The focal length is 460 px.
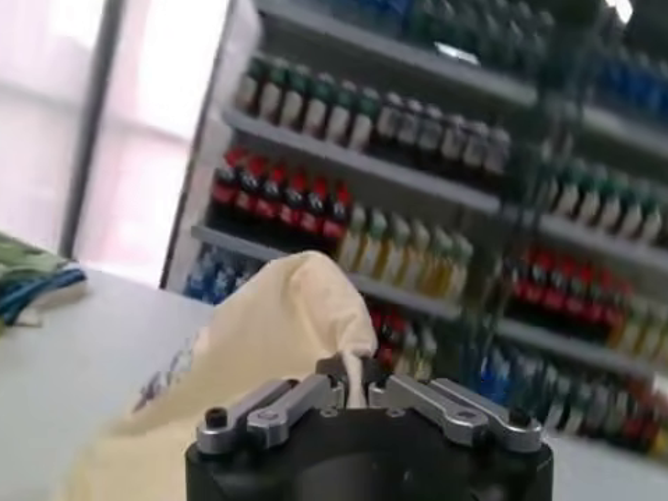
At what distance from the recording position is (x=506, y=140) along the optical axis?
1.433 metres

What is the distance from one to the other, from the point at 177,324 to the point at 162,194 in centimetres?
158.0

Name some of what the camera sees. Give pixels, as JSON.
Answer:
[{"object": "T-shirt", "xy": [255, 341]}]

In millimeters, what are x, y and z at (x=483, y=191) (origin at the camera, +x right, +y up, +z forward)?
(473, 185, 1459)

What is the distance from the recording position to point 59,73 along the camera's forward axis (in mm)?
1900

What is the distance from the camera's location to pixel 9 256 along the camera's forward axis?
2.032 ft

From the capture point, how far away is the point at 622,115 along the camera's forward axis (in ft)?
4.717

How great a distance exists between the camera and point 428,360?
1510mm

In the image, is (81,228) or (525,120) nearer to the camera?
(525,120)

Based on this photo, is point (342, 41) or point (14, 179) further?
point (14, 179)

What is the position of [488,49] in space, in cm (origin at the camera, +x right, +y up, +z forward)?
(46.3, 59.9, 136.9)

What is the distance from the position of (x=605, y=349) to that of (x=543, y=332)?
246mm

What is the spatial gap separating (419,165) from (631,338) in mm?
933

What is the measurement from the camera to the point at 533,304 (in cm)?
153.5

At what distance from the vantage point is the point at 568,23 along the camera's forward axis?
4.398 ft

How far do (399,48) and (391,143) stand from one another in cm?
26.9

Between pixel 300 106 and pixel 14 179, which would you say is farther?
pixel 14 179

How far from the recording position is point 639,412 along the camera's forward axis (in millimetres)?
1600
